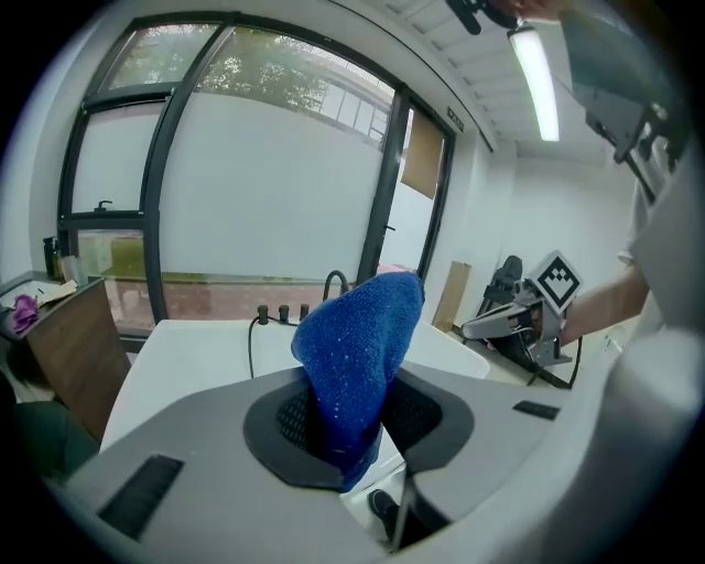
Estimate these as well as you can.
Q: Depth-wise, which is further back, the spot at (336, 262) or the blue cloth @ (359, 354)?
A: The spot at (336, 262).
Q: please estimate depth for the spot at (455, 153)
A: Approximately 1.57 m.
Q: What's the camera depth reading for the spot at (364, 152)?
A: Approximately 1.17 m.
Q: How much greater is the camera distance to the spot at (434, 171) than to the spot at (378, 193)?
A: Approximately 0.23 m.
